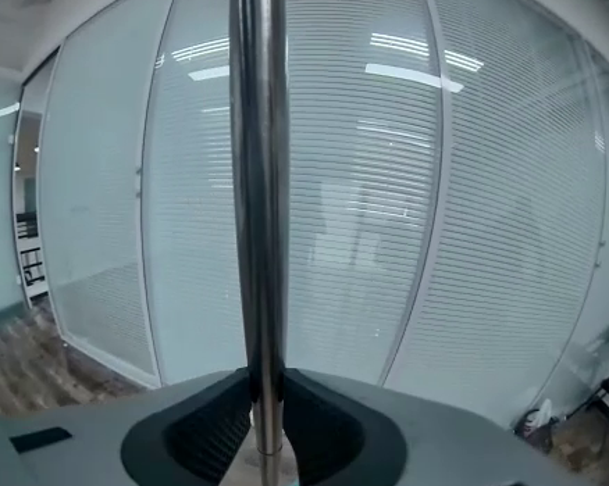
Operator: Work out how far the spot at (x=339, y=107) is from the camera's viewpoint.
a. 590mm b. 2663mm c. 976mm d. 1612mm
Robot: a. 590mm
Operator: How far is the spot at (x=159, y=136) to the spot at (x=339, y=107)?
a. 645mm b. 1130mm
Robot: a. 645mm
Operator: From where this photo was taken, how far away is the spot at (x=207, y=124)?
a. 349mm b. 625mm
Robot: b. 625mm
Operator: What depth does the camera see the spot at (x=163, y=90) at?
a. 203mm b. 611mm c. 353mm d. 117mm
Robot: b. 611mm
Operator: I want to know how far the spot at (x=146, y=260) is from the camera.
a. 707mm b. 1374mm
Robot: a. 707mm
